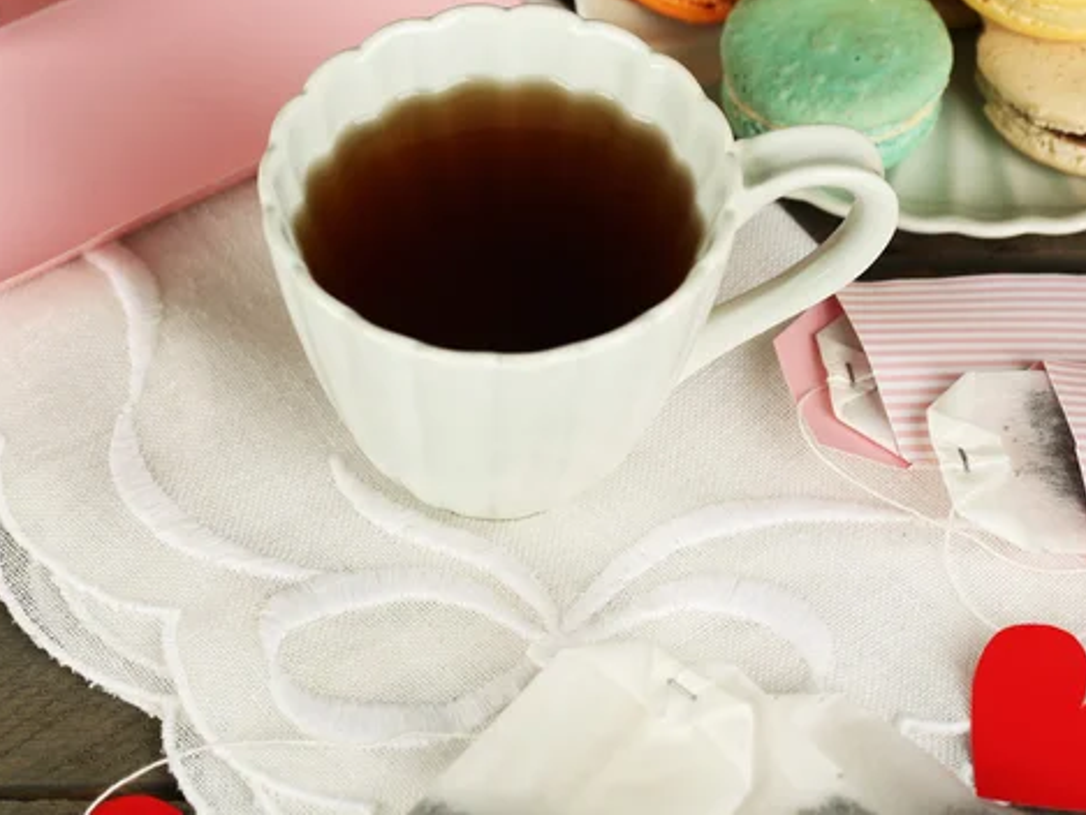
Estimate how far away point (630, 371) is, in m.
0.542
